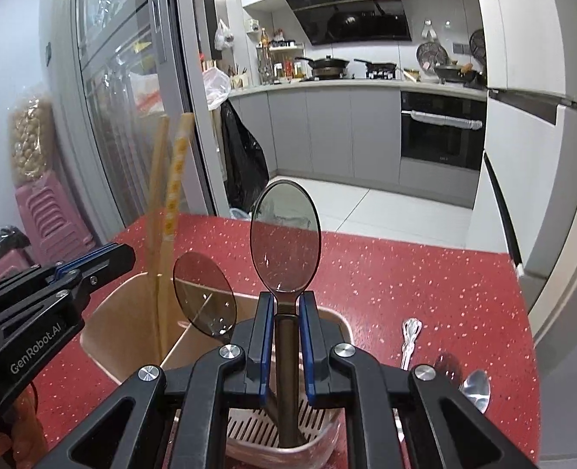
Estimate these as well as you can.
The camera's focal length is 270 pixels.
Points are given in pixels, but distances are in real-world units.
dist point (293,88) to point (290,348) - 79 inches
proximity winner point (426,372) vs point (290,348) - Point (426,372)
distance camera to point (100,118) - 30 inches
